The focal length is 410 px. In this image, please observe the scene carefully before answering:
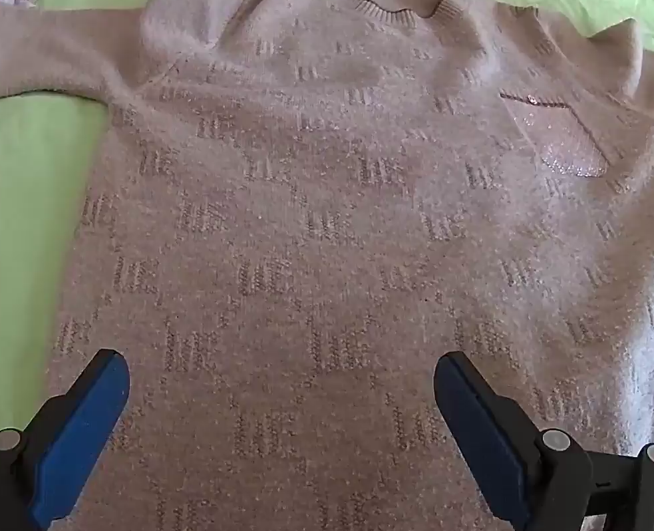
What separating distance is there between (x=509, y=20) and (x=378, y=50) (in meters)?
0.20

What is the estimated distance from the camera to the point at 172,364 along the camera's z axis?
172 mm

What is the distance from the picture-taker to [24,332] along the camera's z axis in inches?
7.07

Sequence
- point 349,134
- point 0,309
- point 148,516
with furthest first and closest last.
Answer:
point 349,134
point 0,309
point 148,516

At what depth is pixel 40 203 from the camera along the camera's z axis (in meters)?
0.22

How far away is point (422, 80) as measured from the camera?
0.30 meters

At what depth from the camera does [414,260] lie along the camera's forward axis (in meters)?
0.21

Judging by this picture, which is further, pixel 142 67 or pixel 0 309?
pixel 142 67

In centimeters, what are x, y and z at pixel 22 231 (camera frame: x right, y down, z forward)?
(-19.4, -1.9, 20.9)

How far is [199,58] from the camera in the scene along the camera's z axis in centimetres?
28.3

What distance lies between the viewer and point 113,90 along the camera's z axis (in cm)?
25.9

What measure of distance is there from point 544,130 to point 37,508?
36.4 centimetres

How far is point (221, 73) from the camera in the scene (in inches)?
10.93

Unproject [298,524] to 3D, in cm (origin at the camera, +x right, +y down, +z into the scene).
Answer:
(-0.9, 10.3, 14.0)

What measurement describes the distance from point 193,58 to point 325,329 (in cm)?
23.9

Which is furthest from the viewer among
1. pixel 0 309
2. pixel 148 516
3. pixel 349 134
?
pixel 349 134

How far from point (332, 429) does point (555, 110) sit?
32.0 centimetres

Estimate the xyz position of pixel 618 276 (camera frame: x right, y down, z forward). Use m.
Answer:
(0.189, 0.011, 0.216)

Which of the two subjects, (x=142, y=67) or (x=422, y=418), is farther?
(x=142, y=67)

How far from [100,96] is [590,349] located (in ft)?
1.21

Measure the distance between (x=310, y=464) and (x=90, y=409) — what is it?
100 millimetres

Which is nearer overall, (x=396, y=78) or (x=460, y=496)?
(x=460, y=496)

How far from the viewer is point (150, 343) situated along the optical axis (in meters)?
0.17
